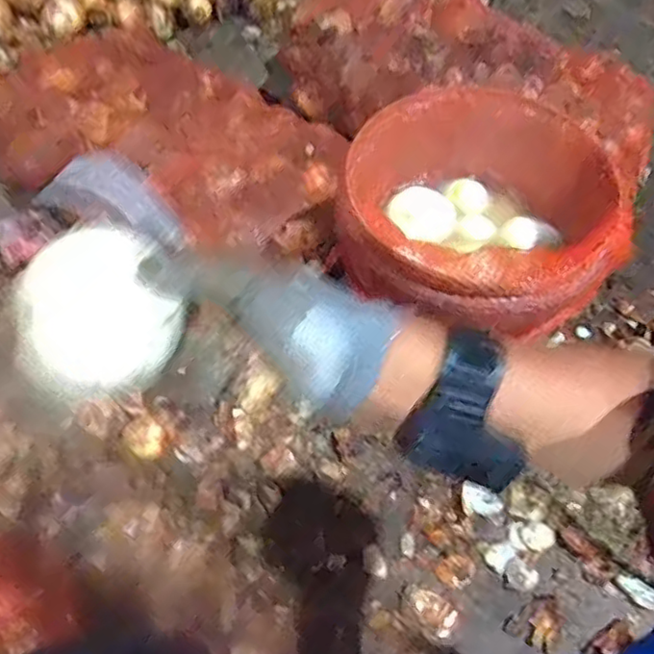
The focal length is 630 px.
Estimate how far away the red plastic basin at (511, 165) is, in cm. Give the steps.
Opposite edges: (334, 212), (634, 212)
Real size ≈ 35.3 cm
Size in the image = 634 - 334 = 300 px
Distance from the camera = focal length * real size / size in the image = 630 * 35.3 / 300 = 74.1 cm
